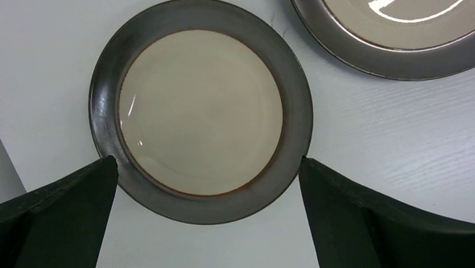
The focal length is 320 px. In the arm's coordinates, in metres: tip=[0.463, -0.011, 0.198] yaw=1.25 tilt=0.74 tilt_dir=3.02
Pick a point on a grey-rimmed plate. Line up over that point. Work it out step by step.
Grey-rimmed plate: pixel (167, 18)
Going straight down, the gripper lands at: (246, 116)
Gap right in the picture ≈ -0.070 m
Gap up in the picture ≈ 0.095 m
Picture right, in the arm's axes = (cos(yaw), sin(yaw)) = (cos(1.25), sin(1.25)) = (0.315, 0.949)
Picture up, in the arm's axes = (-sin(yaw), cos(yaw)) = (-0.949, 0.315)
Move = gap right · picture right + gap up · picture up = -0.070 · (0.315, 0.949) + 0.095 · (-0.949, 0.315) = (-0.112, -0.037) m
Target = tip + move = (0.463, -0.011) + (-0.112, -0.037) = (0.351, -0.048) m
Distance to move = √((-0.112)² + (-0.037)²) = 0.118 m
Lined up already (within 0.02 m)? 0.118 ≥ 0.02, so no
